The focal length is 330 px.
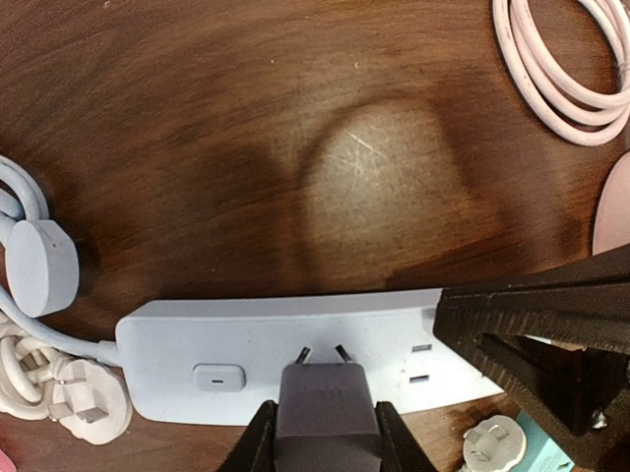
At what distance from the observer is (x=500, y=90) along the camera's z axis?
0.400 feet

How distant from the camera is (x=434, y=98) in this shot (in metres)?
0.121

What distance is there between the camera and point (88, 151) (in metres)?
0.113

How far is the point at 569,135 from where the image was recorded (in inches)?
4.82

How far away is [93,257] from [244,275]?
0.071m

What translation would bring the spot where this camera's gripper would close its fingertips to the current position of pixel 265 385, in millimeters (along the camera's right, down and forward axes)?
(-21, -6, 12)

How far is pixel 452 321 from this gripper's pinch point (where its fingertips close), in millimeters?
49

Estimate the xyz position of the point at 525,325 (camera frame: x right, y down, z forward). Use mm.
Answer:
(54, 21, 76)

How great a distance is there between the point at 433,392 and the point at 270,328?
66mm

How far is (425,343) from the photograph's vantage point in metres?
0.109

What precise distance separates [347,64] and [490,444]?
0.639ft

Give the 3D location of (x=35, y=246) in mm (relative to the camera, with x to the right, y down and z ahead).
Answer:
(-104, 0, 89)

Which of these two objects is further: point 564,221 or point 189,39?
point 564,221

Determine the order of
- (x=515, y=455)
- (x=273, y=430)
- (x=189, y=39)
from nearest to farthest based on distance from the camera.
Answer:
1. (x=273, y=430)
2. (x=189, y=39)
3. (x=515, y=455)

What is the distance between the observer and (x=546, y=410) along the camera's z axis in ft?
0.252

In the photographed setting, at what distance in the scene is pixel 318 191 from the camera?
0.125 metres

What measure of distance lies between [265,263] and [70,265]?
0.080 m

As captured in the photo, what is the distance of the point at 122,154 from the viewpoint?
115 mm

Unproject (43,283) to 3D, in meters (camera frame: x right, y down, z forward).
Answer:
(-0.102, 0.014, 0.091)

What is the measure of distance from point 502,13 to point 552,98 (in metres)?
0.046

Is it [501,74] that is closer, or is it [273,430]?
[273,430]

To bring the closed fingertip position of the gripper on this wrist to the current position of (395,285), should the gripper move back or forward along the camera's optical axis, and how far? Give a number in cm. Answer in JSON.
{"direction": "forward", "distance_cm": 4.2}

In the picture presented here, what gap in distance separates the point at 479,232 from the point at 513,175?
3.1 cm

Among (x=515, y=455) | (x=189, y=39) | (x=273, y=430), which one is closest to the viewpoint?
(x=273, y=430)

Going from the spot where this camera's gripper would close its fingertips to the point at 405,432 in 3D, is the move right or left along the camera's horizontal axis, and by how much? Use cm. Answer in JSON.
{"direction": "right", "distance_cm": 1.9}

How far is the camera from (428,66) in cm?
11.8

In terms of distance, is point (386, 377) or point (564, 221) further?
point (564, 221)
